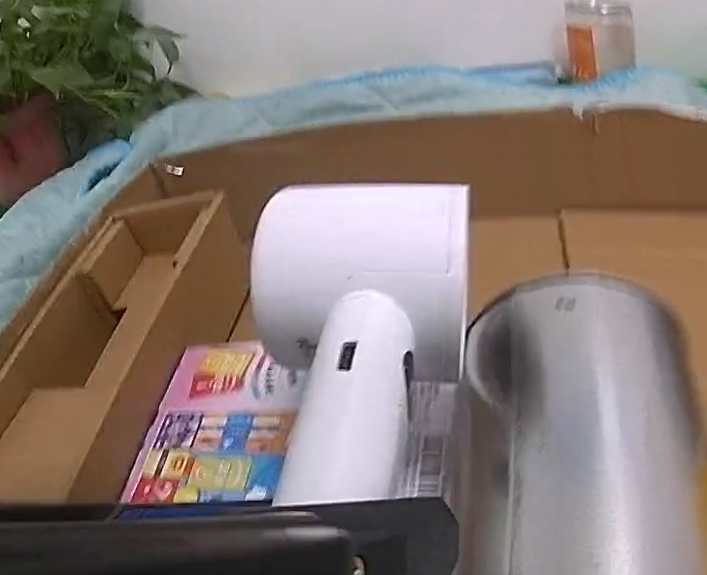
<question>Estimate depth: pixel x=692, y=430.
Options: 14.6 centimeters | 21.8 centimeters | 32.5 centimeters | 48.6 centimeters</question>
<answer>14.6 centimeters</answer>
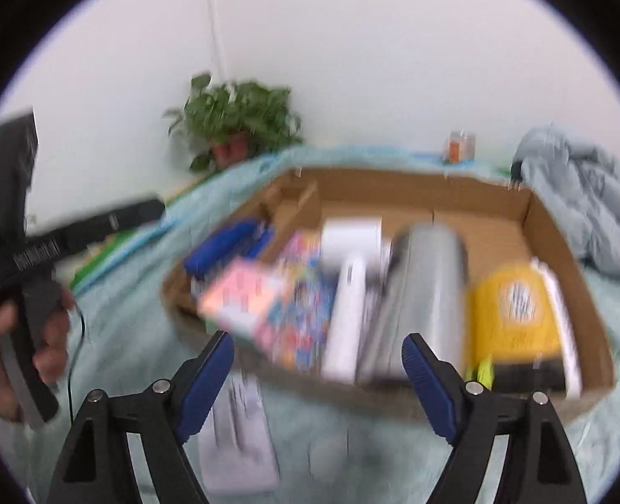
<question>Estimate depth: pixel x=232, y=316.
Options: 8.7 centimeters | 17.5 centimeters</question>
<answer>17.5 centimeters</answer>
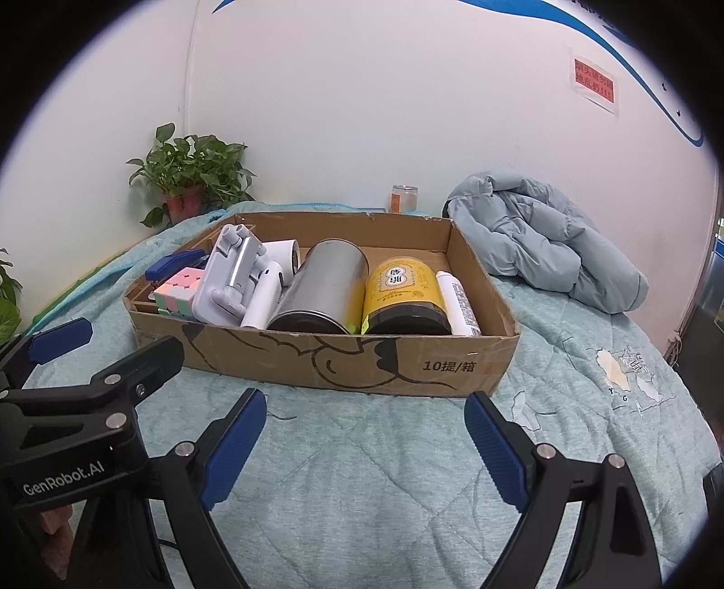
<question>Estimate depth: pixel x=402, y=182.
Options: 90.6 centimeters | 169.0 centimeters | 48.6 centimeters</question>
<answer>90.6 centimeters</answer>
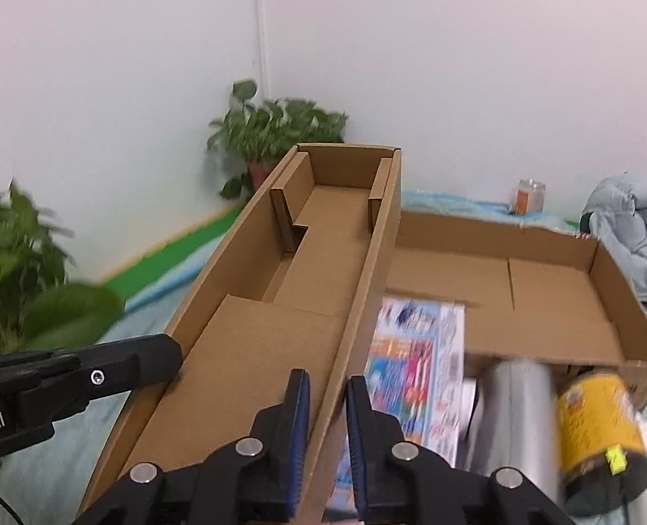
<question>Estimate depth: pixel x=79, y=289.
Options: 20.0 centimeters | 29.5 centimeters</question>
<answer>29.5 centimeters</answer>
